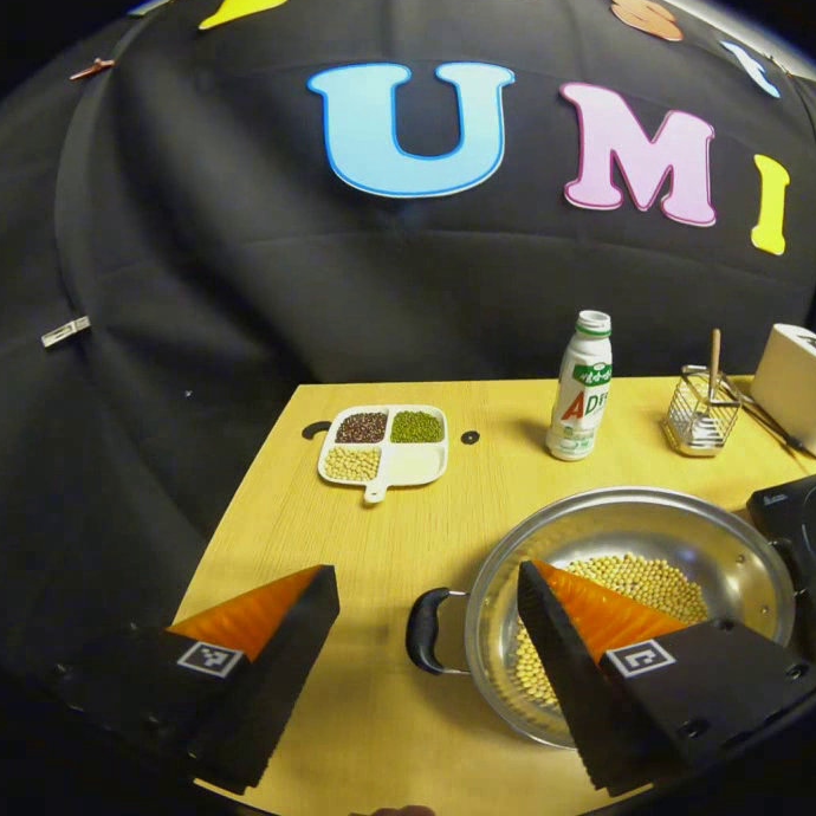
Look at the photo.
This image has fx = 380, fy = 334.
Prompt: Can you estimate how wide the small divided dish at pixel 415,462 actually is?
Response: 16.3 centimeters

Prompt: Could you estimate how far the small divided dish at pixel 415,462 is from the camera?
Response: 45.1 centimeters

